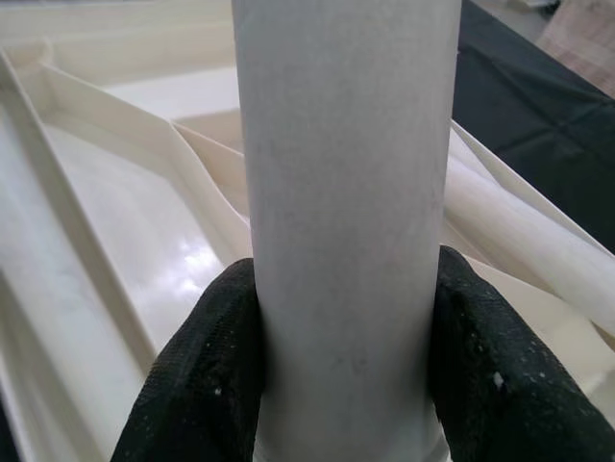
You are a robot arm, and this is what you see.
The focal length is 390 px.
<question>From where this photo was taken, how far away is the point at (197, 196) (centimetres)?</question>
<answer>23</answer>
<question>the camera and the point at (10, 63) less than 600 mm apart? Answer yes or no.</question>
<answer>yes</answer>
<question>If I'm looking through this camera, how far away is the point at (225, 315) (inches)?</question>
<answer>3</answer>
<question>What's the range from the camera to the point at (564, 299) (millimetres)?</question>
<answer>226</answer>
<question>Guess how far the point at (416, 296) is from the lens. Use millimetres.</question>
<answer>67</answer>
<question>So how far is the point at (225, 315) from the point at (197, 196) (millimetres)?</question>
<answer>172</answer>
